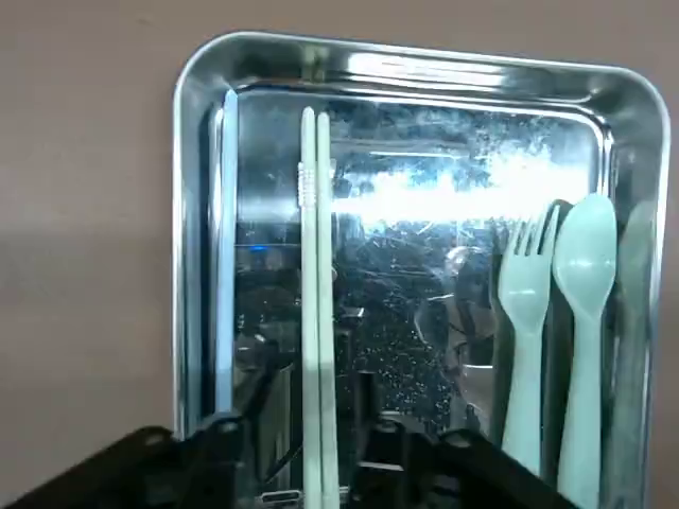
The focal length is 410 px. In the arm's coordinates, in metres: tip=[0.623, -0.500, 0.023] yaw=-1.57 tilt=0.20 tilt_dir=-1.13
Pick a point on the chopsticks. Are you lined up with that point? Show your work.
Chopsticks: pixel (315, 317)
Where the gripper would land: (314, 377)
Error right in the image ~ 0.001 m
Error up in the image ~ 0.026 m
Image right, in the arm's axes = (cos(yaw), sin(yaw)) = (cos(-1.57), sin(-1.57)) = (0.001, -1.000)
Image up, in the arm's axes = (-sin(yaw), cos(yaw)) = (1.000, 0.001)
Move = error right * image right + error up * image up = 0.001 * (0.001, -1.000) + 0.026 * (1.000, 0.001) = (0.026, -0.001) m
Target = tip + move = (0.623, -0.500) + (0.026, -0.001) = (0.649, -0.501) m
Distance to move = sqrt(0.026**2 + (-0.001)**2) = 0.026 m
Lined up (within 0.02 m)? 0.026 >= 0.02, so no
